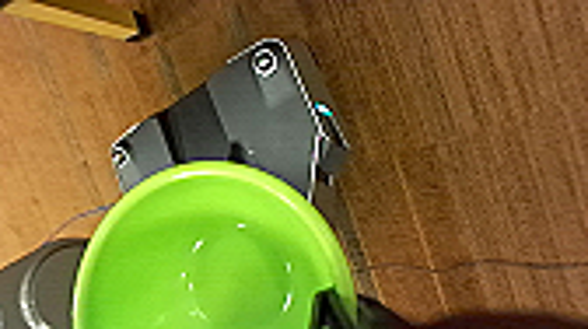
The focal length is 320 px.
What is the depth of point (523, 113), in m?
0.806
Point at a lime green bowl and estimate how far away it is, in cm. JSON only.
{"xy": [211, 257], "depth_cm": 18.8}
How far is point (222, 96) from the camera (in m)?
0.771
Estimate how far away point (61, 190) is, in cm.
148.0
